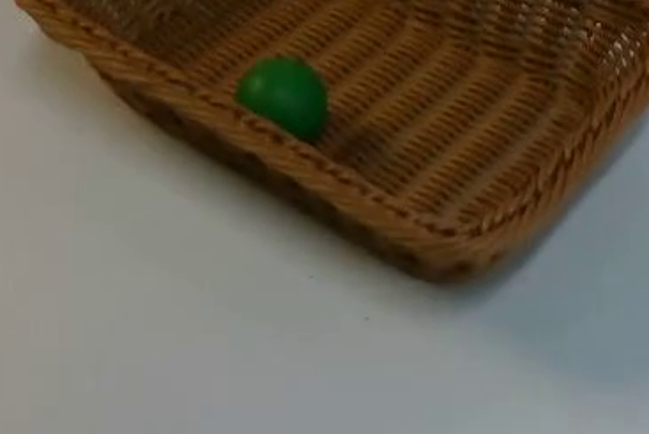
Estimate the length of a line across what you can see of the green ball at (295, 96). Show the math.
Real size ≈ 4.2 cm
Edge pixels: (250, 70), (326, 114)
Size in the image = √((326 - 250)² + (114 - 70)²) = 88 px
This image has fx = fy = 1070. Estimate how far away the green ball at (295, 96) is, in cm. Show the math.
Distance from the camera = focal length × real size / size in the image = 1070 × 4.2 / 88 = 51.1 cm
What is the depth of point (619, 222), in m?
0.52
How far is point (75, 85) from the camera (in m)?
0.58
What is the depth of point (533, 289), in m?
0.49
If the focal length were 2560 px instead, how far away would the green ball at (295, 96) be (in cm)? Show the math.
Distance from the camera = focal length × real size / size in the image = 2560 × 4.2 / 88 = 122.2 cm
